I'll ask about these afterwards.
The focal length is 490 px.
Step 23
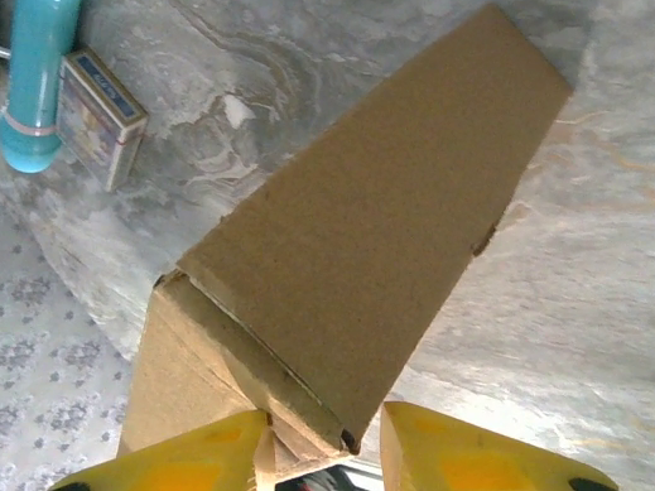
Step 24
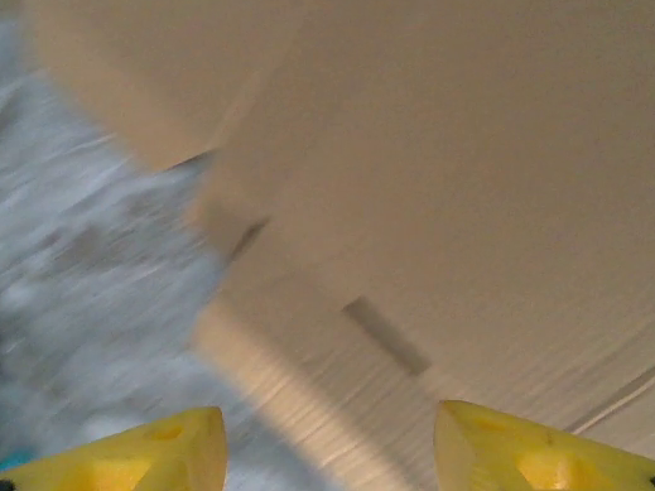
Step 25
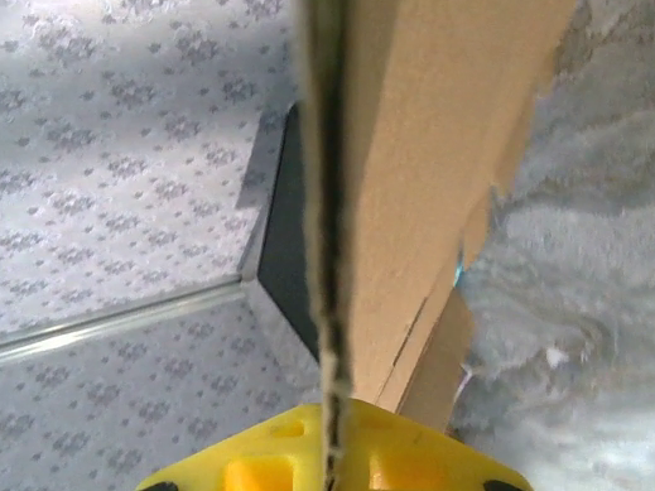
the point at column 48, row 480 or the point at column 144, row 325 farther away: The point at column 144, row 325
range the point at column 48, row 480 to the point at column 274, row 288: 44.4 centimetres
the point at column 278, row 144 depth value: 73.4 centimetres
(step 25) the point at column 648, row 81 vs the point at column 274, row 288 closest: The point at column 648, row 81
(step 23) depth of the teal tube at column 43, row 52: 29.6 centimetres
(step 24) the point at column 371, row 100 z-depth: 19.1 centimetres
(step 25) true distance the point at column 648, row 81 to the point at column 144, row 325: 85.0 centimetres
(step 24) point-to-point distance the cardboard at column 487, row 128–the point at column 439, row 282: 6.2 centimetres
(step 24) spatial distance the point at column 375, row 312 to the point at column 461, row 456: 13.5 centimetres
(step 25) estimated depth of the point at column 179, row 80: 55.5 centimetres
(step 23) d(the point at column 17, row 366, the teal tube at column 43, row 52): 51.7 centimetres
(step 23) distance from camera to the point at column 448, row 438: 7.5 centimetres
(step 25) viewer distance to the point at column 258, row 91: 62.7 centimetres
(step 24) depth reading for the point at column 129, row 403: 29.0 centimetres
